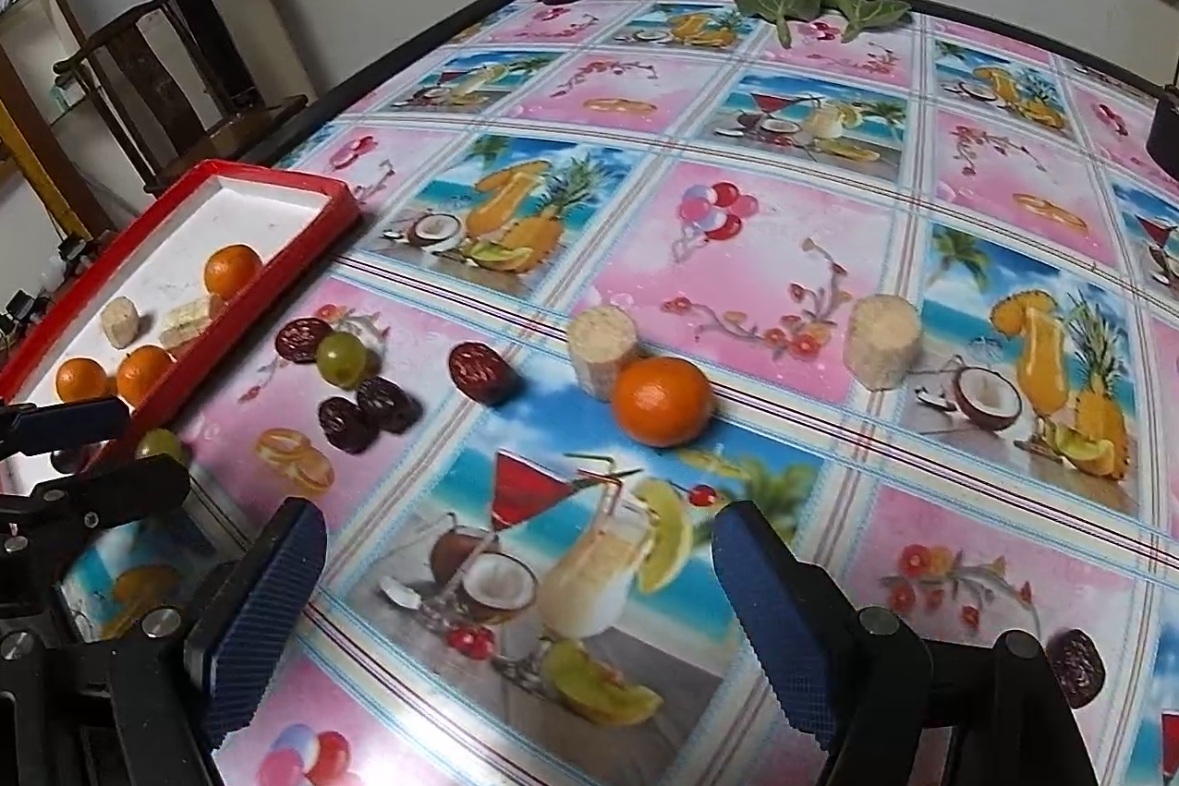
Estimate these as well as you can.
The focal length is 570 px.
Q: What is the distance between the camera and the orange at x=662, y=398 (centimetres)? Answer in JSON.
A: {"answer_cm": 18.0}
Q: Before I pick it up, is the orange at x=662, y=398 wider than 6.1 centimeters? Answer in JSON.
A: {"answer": false}
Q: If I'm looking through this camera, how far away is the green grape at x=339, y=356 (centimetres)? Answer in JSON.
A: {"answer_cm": 24.4}
